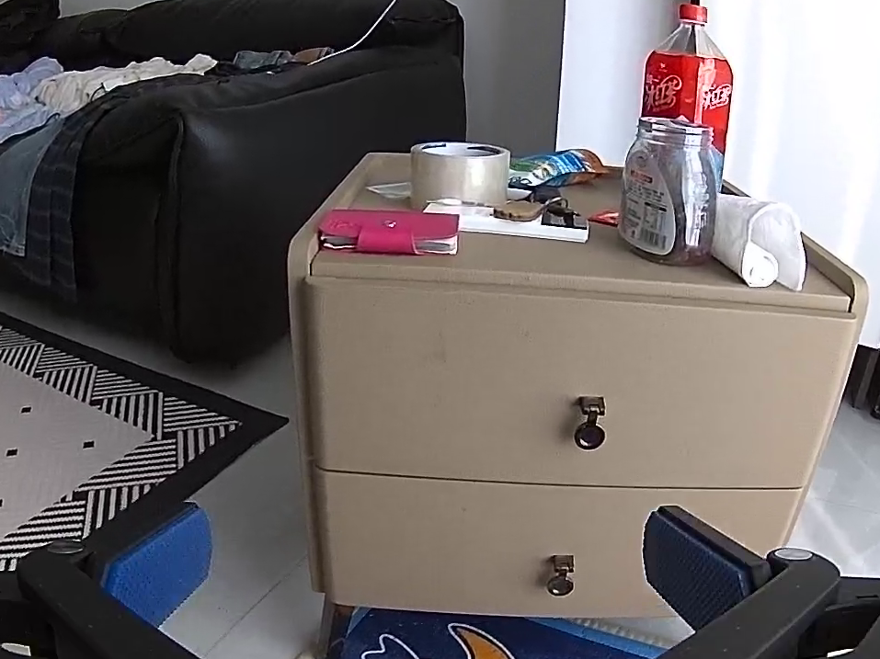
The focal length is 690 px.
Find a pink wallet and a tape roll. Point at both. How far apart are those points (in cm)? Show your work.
Pink wallet: at (388, 233), depth ~ 49.1 cm
Tape roll: at (460, 174), depth ~ 58.3 cm
Difference in the image plane ~ 8.8 cm
Depth difference = 58.3 - 49.1 = 9.2 cm
Total distance = sqrt(difference in the image plane**2 + depth difference**2) = sqrt(8.8**2 + 9.2**2) = 12.7 cm
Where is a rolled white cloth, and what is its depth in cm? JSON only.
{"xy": [759, 238], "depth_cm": 45.8}
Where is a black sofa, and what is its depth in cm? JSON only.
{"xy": [142, 151], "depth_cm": 103.3}
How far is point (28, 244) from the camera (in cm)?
123.2
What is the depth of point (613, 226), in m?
0.59
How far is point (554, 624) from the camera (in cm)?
73.0
